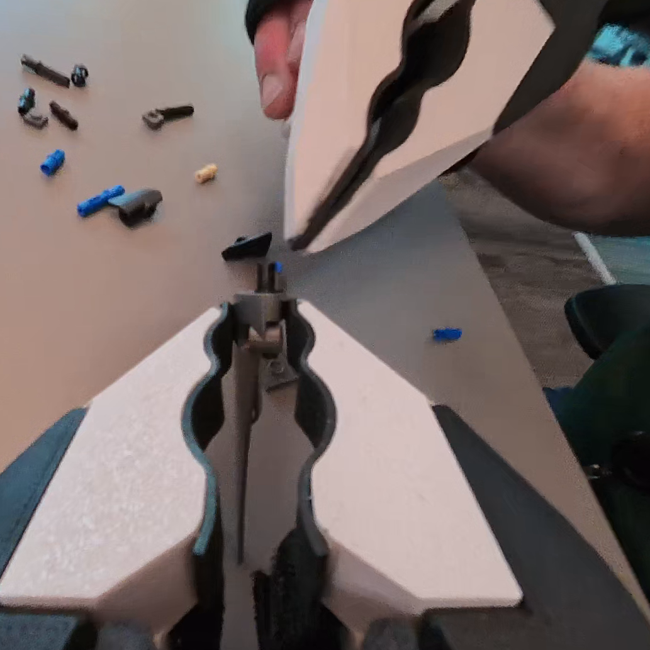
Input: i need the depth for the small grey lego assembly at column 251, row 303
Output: Approximately 5.1 inches
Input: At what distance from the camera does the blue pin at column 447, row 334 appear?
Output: Approximately 10.0 inches
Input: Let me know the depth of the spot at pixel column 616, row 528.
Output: Approximately 10.5 inches
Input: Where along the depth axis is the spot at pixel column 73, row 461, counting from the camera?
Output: Approximately 3.0 inches
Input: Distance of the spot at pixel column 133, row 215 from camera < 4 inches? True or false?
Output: False
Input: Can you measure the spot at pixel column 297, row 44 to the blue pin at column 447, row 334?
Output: Approximately 5.8 inches
